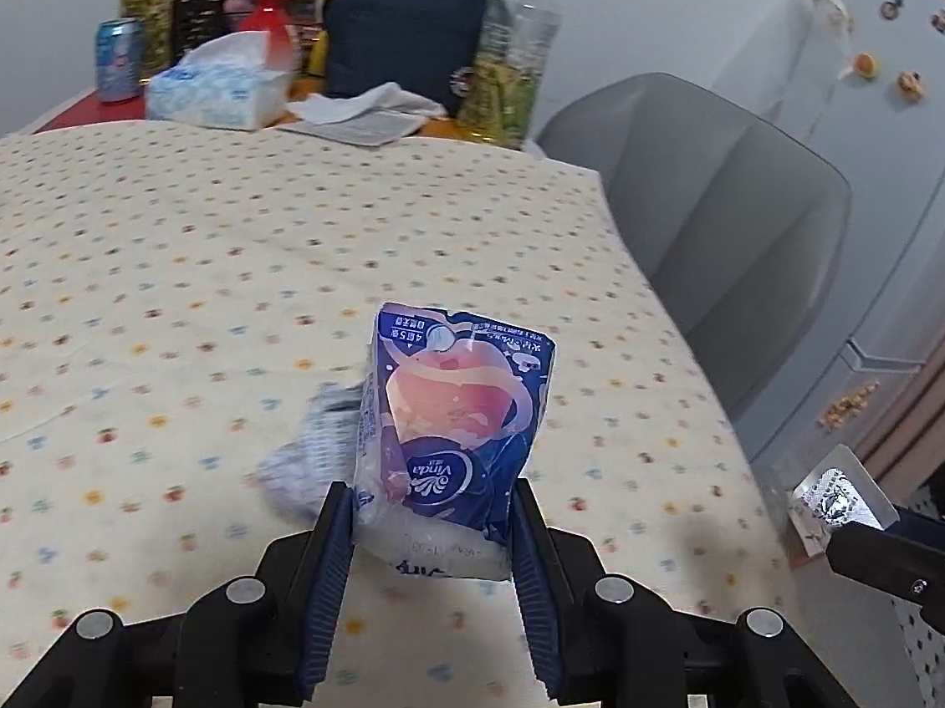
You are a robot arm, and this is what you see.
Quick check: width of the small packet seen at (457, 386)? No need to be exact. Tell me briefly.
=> 4 cm, roughly.
